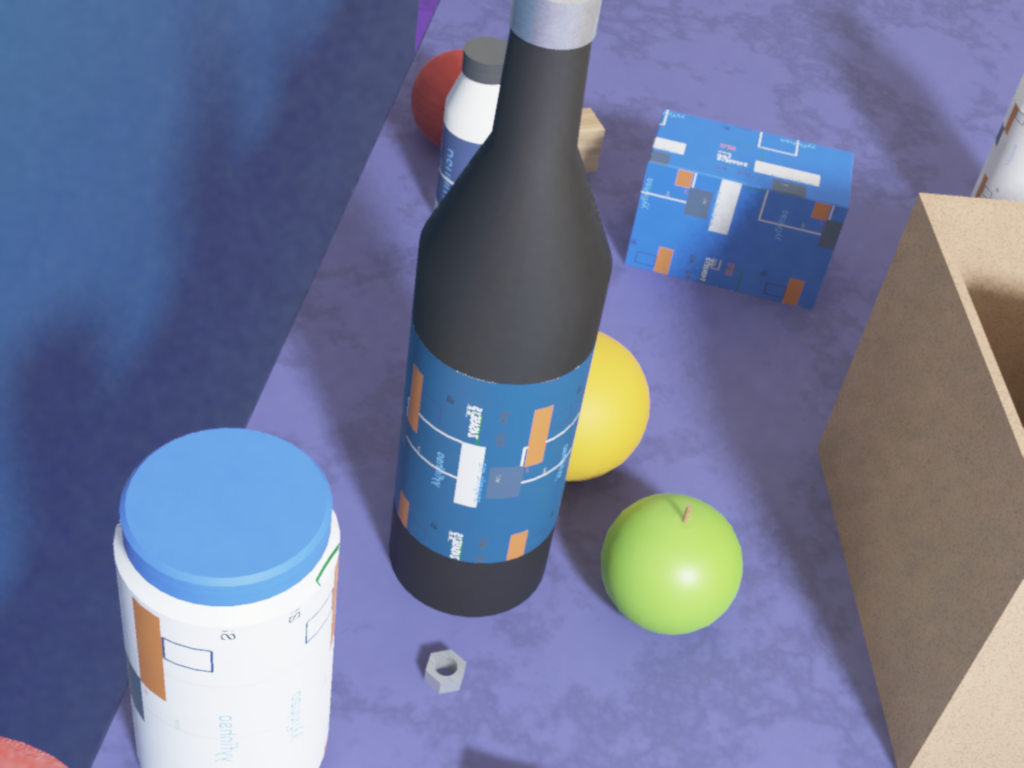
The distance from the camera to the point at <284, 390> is 736 mm.
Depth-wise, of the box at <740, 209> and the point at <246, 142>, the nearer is the box at <740, 209>.
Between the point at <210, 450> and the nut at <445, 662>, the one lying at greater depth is the nut at <445, 662>.
